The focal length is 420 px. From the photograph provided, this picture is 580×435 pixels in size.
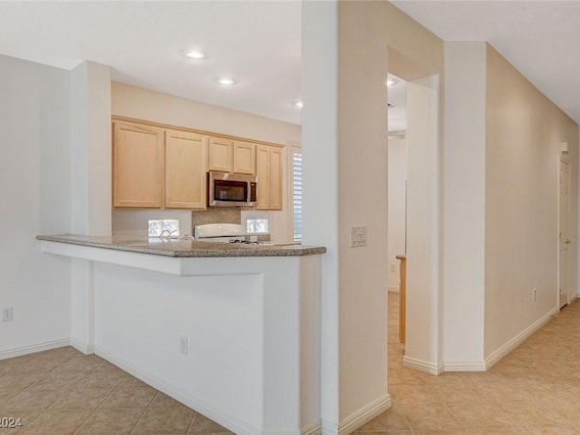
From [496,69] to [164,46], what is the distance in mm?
2669

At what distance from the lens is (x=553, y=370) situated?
3220mm

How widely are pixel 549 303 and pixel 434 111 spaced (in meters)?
3.07

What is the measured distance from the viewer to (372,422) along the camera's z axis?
2413mm

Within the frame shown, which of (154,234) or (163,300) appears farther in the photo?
(154,234)

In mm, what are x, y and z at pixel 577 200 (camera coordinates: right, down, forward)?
(4211, -247, 6135)

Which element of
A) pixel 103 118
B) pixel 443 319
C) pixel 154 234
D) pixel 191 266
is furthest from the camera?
pixel 154 234

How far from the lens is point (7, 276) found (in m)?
3.55

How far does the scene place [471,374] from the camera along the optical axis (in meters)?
3.11

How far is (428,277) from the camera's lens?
3132 millimetres

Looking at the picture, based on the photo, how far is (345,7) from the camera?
7.39ft

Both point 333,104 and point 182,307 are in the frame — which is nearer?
point 333,104

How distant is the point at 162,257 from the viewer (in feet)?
7.18

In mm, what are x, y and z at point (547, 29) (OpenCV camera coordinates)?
(1856, -1357, 3015)

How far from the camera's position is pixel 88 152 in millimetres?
3655

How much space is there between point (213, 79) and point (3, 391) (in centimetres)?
312

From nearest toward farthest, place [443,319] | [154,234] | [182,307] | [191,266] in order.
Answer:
[191,266] < [182,307] < [443,319] < [154,234]

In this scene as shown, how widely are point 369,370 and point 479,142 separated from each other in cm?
188

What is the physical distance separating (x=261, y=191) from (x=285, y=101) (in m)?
1.29

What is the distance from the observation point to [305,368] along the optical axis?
2.20 metres

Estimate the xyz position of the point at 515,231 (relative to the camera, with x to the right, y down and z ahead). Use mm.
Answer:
(2003, 122, 3726)

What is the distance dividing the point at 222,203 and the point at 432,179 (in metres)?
2.69

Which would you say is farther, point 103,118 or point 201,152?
point 201,152
